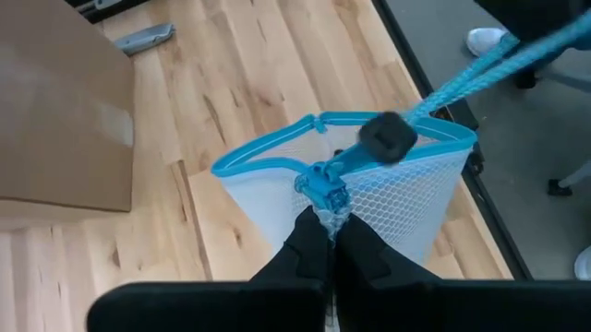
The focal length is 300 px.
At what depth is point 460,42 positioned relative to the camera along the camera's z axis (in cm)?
117.6

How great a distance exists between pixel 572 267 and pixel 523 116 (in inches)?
20.64

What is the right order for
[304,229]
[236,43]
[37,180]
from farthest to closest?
[236,43] → [37,180] → [304,229]

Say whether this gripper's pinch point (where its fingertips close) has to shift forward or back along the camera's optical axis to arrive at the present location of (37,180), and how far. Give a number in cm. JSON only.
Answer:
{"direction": "forward", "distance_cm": 20.3}

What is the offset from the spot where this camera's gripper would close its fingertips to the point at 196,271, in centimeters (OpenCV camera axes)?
(-15.2, 12.4, 30.6)

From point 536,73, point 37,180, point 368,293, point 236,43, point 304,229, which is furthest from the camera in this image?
point 536,73

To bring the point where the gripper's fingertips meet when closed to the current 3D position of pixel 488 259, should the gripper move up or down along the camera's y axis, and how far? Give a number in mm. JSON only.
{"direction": "down", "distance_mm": 93}

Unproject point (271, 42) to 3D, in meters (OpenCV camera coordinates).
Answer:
(-0.044, -0.206, 0.486)

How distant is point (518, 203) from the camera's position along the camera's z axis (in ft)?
3.31

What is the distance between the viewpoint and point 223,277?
1.338 feet

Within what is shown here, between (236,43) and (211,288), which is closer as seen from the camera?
(211,288)

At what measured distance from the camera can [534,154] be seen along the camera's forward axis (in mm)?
1036

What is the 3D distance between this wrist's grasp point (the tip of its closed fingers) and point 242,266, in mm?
331

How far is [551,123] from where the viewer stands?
1.05 meters

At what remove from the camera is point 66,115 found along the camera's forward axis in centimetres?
35.9

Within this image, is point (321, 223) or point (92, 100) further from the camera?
point (92, 100)

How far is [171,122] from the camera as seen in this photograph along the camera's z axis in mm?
478

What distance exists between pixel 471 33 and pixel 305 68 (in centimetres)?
100.6

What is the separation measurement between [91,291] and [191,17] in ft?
1.54

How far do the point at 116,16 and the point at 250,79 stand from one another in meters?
0.31

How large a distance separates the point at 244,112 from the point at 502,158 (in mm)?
1000

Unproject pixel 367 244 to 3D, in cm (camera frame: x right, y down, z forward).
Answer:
(1.7, 1.9, 7.3)

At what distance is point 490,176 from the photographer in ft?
3.41

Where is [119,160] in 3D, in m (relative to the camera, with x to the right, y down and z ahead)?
(-0.264, -0.012, 0.440)

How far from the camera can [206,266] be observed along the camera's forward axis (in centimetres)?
41.5

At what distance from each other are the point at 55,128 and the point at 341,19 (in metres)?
0.42

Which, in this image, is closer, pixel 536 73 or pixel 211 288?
pixel 211 288
